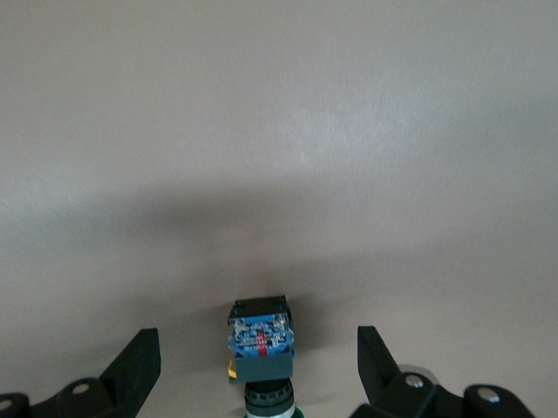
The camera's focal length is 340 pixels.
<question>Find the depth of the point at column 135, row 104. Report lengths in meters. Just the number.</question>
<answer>0.193</answer>
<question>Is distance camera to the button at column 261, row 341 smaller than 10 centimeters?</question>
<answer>no</answer>
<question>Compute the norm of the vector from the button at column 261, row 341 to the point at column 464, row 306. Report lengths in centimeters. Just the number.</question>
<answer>13.0</answer>
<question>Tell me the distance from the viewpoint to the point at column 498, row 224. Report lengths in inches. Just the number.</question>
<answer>8.1</answer>
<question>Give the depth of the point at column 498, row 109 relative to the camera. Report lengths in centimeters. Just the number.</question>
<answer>19.7</answer>
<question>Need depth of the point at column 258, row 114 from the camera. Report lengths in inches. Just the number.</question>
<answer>7.7</answer>
